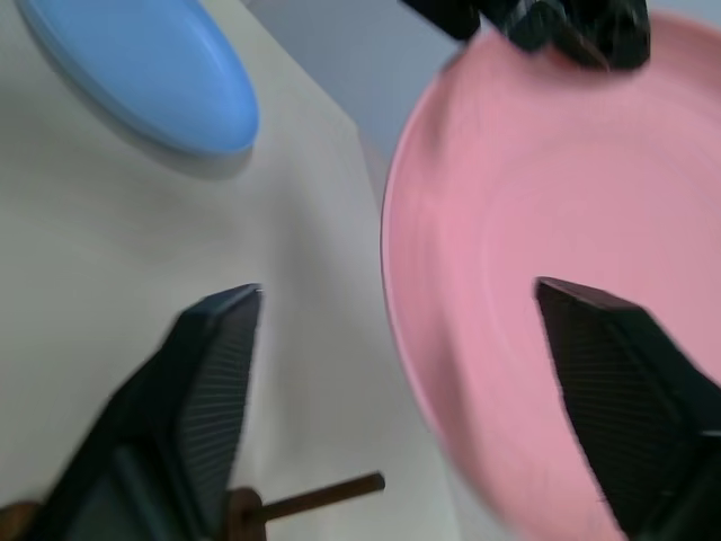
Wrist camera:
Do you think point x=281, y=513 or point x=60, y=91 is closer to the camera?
Point x=281, y=513.
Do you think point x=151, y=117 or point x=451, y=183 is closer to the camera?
Point x=451, y=183.
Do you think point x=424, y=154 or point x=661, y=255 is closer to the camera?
Point x=424, y=154.
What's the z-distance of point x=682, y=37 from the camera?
About 16.6cm.
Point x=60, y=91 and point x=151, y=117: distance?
About 5.2cm.
